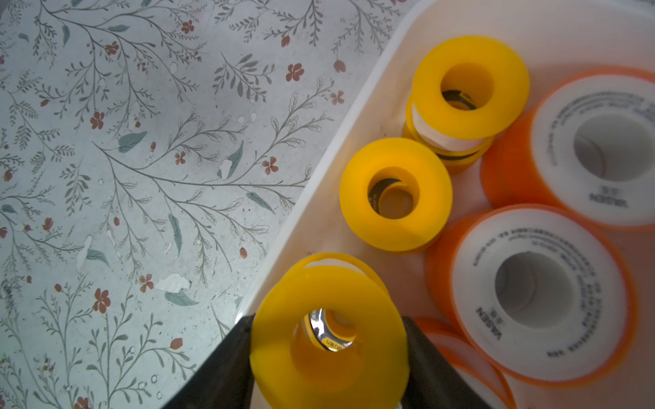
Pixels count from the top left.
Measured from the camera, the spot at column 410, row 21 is 11.9 centimetres away.
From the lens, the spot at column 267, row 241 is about 18.6 centimetres away.
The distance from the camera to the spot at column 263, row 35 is 21.5 centimetres.
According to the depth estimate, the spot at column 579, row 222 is 10.2 centimetres from the camera.
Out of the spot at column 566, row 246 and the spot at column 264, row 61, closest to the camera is the spot at column 566, row 246.
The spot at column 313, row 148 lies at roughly 19.1 centimetres from the camera.
